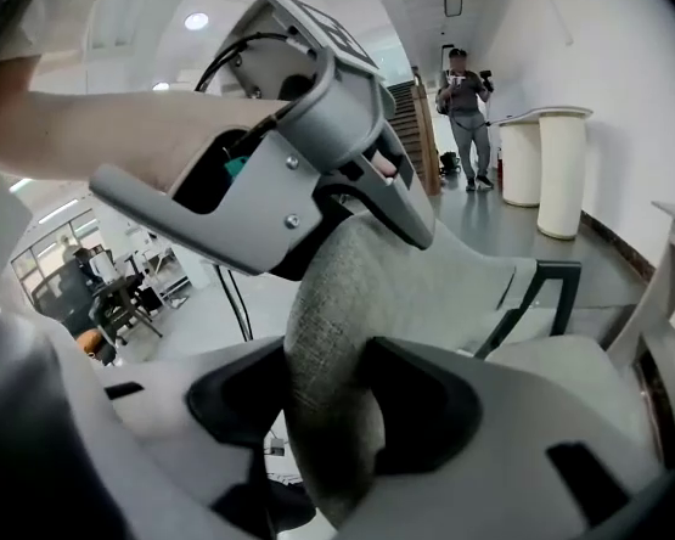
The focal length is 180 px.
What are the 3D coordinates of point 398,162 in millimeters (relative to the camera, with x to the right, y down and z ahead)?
(43, -74, 110)

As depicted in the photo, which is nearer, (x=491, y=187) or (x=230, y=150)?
(x=230, y=150)

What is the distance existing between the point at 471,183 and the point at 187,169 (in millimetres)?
2870

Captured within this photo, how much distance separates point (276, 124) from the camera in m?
0.068

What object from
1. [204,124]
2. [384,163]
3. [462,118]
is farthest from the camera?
[462,118]

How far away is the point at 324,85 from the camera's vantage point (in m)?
0.060

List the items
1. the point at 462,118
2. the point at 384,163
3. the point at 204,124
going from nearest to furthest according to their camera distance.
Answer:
the point at 204,124 → the point at 384,163 → the point at 462,118

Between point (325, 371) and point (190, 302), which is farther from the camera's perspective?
point (190, 302)

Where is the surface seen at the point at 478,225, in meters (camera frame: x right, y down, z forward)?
(1.020, -0.293, 1.111)

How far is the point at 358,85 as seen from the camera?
7.3cm

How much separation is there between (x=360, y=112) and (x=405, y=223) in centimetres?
7.8

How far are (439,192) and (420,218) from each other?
2.419 meters

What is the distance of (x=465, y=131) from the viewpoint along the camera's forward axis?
170.0 cm

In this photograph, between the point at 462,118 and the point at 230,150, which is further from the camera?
the point at 462,118

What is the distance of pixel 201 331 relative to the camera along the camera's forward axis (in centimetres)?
130.7

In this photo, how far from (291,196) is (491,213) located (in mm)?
1785

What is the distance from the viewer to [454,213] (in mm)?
1395

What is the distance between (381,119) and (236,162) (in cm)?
7.9

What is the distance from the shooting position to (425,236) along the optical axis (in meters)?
0.133

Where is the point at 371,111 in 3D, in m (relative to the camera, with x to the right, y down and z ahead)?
(0.020, -0.086, 0.078)

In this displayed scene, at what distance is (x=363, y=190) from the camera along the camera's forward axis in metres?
0.110

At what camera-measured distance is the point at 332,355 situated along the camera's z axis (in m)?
0.075

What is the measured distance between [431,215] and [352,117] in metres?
0.097
